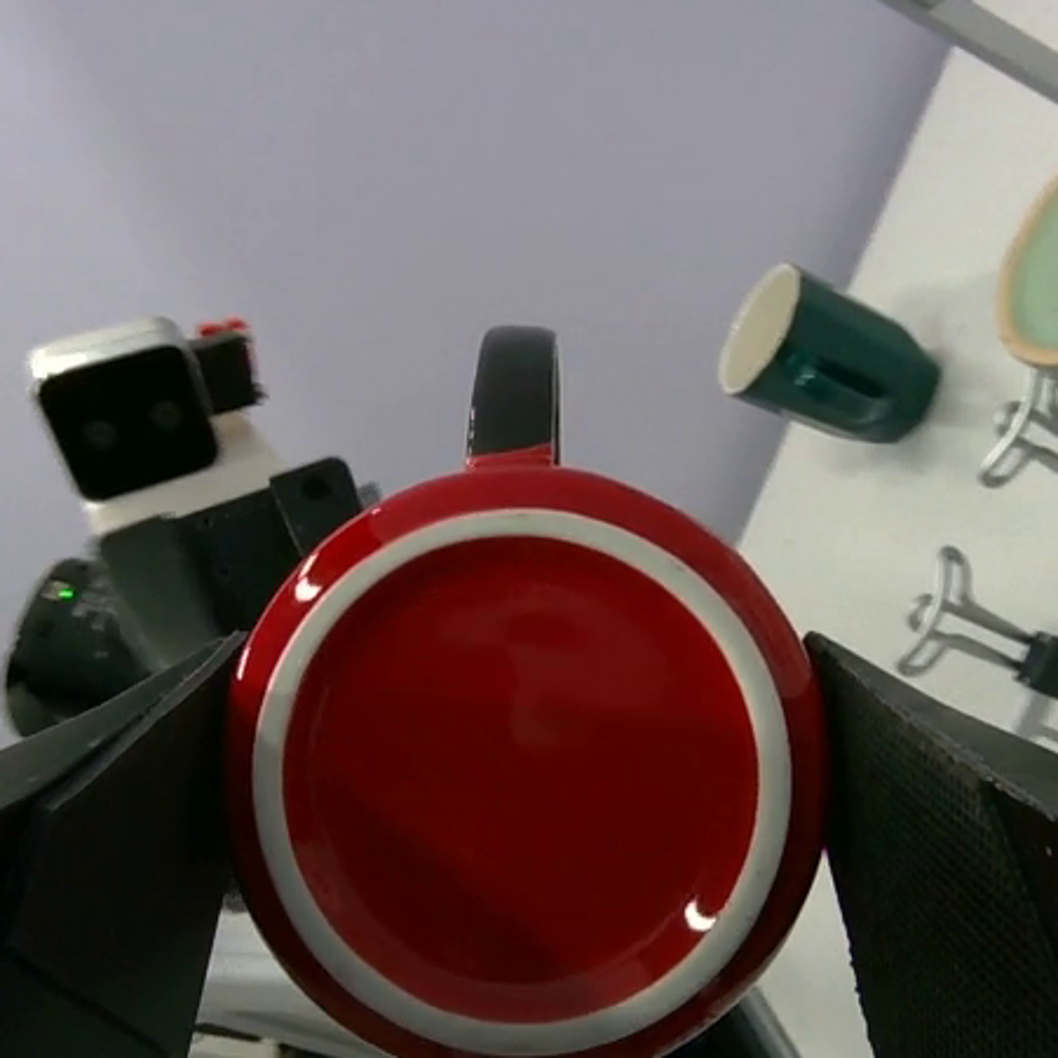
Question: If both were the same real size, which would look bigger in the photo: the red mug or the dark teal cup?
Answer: the red mug

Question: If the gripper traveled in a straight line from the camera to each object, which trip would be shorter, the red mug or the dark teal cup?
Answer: the red mug

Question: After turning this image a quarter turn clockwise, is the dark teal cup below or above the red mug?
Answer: below

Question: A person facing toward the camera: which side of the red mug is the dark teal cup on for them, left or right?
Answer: left

